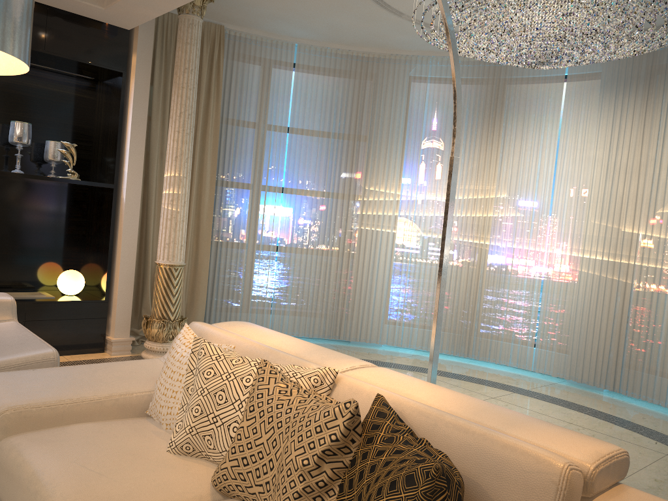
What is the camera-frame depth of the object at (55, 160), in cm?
476.9
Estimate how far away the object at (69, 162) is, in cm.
461.5
